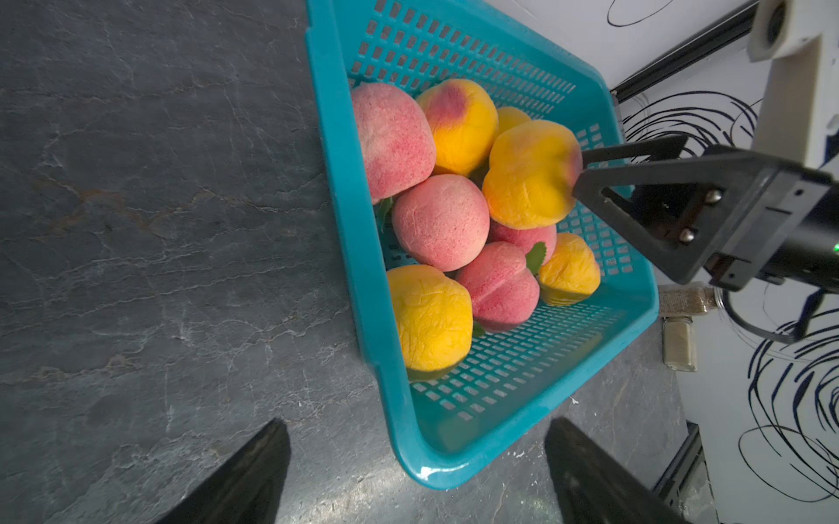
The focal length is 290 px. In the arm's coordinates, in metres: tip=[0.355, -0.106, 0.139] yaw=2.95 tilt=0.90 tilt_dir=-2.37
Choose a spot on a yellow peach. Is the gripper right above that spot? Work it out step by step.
Yellow peach: pixel (531, 174)
Spot straight below the gripper: (303, 382)
Offset right in the picture ≈ 0.118 m
Offset up in the picture ≈ 0.134 m
Picture right, in the arm's axes = (cos(yaw), sin(yaw)) = (cos(2.95), sin(2.95)) = (-0.982, 0.190)
Picture up, in the arm's axes = (-sin(yaw), cos(yaw)) = (-0.190, -0.982)
Move = offset right × picture right + offset up × picture up = 0.118 × (-0.982, 0.190) + 0.134 × (-0.190, -0.982) = (-0.141, -0.109) m
New position = tip + move = (0.355, -0.106) + (-0.141, -0.109) = (0.214, -0.215) m
Length of the move = √((-0.141)² + (-0.109)²) = 0.178 m
Lined up (within 0.02 m)? 0.178 ≥ 0.02, so no
